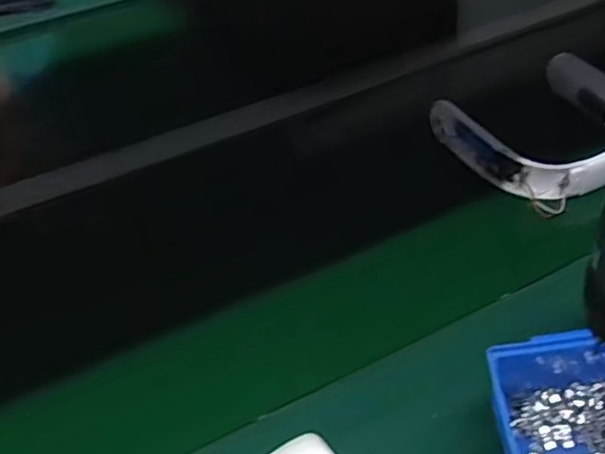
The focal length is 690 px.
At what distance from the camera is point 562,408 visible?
20.35 inches

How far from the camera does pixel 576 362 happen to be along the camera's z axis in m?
0.534

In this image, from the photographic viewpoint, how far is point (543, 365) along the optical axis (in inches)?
21.54

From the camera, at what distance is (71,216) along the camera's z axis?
1146 mm

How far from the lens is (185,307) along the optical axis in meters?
1.149

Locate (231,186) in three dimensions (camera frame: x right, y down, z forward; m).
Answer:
(-0.093, -0.052, 1.029)

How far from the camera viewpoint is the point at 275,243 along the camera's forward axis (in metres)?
1.035

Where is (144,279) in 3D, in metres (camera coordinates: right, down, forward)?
(-0.241, 0.090, 1.153)

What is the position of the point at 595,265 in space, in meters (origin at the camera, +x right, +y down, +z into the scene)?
(0.141, 0.018, 0.313)

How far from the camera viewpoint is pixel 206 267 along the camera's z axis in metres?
1.084

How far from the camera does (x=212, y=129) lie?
1.022 metres

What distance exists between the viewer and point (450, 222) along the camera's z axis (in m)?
0.954
